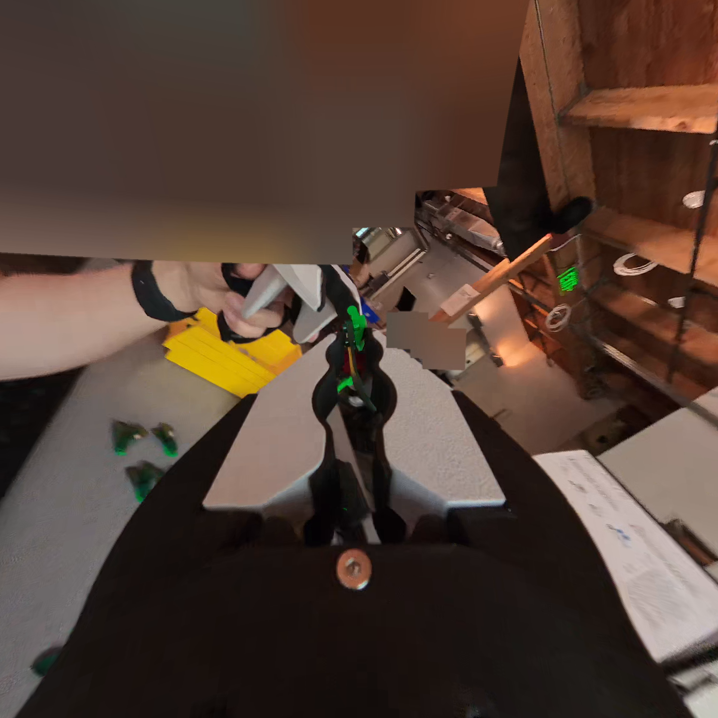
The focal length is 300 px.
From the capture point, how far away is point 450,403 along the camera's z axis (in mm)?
90

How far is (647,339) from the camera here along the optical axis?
4.299m

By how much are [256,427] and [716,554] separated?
4929 mm

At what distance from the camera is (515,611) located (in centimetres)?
4.5

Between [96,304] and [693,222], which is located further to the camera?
[693,222]

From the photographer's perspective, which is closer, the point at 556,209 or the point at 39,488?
the point at 39,488

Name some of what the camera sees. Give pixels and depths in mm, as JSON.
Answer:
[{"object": "open booklet", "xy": [621, 544], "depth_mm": 477}, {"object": "white table", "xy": [70, 505], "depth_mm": 314}]

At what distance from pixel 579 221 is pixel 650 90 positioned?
3.455ft

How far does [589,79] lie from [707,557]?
4.599m

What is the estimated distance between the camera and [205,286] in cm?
25.9

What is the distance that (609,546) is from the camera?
47.4cm

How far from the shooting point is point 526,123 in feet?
8.734

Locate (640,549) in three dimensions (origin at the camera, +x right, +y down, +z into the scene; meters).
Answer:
(0.445, 0.301, 0.476)

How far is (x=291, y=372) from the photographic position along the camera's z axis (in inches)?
4.08

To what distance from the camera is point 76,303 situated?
0.274 m

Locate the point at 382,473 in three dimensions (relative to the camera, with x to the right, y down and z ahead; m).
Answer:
(0.006, 0.027, 0.071)

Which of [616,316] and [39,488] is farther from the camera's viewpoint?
[616,316]
